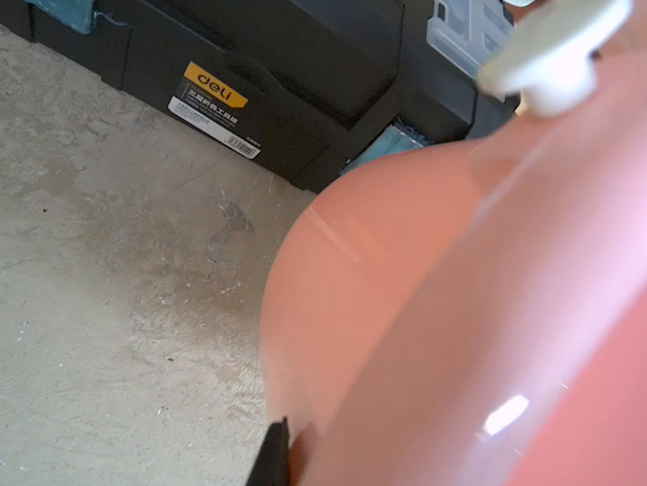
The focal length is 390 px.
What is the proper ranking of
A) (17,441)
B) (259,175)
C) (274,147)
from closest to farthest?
(17,441) < (274,147) < (259,175)

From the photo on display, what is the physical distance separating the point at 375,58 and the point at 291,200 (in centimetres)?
17.1

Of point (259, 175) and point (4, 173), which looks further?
point (259, 175)

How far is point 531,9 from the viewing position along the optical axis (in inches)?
17.27

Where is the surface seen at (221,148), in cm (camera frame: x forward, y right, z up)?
(37.0, -9.9, 8.5)

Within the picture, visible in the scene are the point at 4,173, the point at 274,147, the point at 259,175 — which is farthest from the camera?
the point at 259,175

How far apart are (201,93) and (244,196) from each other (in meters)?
0.10

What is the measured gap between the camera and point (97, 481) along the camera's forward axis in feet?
0.83

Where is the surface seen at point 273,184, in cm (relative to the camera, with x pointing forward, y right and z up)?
(39.0, -5.0, 5.6)

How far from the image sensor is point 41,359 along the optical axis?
0.26 meters

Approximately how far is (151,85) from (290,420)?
0.30 meters

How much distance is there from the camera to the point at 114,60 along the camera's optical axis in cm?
29.9

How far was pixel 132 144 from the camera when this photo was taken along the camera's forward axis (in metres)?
0.33

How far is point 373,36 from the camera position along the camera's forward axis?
0.829 ft

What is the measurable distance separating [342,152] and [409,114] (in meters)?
0.06

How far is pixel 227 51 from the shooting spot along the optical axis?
26.4 centimetres

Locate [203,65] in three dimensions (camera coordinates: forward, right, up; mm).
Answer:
(283, -89, 123)

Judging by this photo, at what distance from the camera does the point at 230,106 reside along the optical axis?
0.32 m

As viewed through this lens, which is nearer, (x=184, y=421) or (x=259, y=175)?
(x=184, y=421)

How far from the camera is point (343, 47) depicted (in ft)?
0.83

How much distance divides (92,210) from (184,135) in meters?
0.10

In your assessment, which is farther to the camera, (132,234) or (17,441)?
(132,234)

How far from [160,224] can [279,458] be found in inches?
10.86
